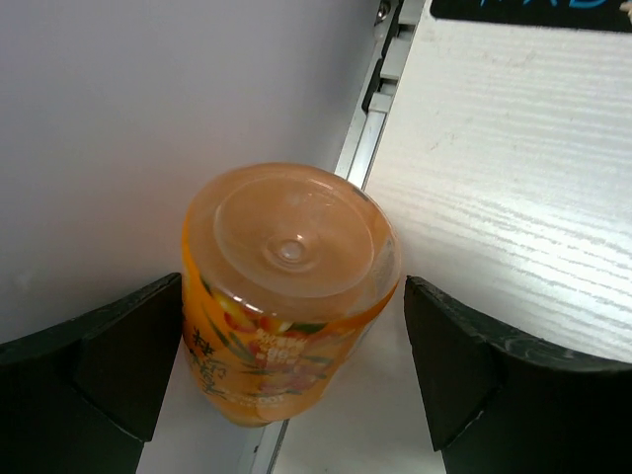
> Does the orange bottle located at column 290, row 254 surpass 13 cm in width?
No
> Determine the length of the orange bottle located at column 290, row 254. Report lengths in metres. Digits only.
0.090
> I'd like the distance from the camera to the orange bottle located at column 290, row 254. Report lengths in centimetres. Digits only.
12.1
